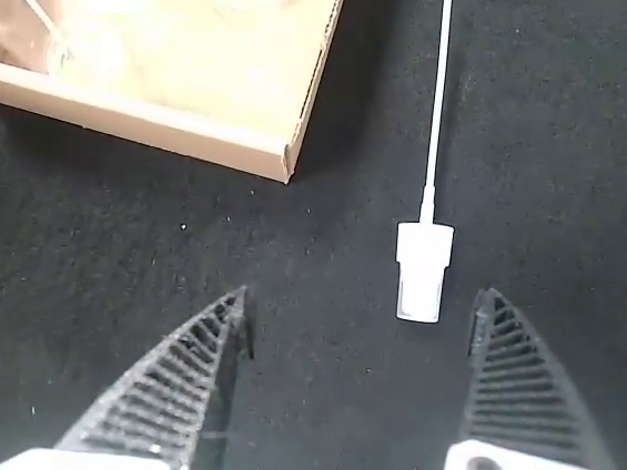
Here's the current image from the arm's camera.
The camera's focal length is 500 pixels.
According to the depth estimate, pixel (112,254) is 22.9 cm from the camera.
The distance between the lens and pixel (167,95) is 23.6 cm.
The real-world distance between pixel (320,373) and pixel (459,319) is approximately 6.6 cm.
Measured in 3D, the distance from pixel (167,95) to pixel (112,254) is 7.8 cm.
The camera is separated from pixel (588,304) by 22.3 cm.
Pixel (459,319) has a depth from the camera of 22.3 cm.
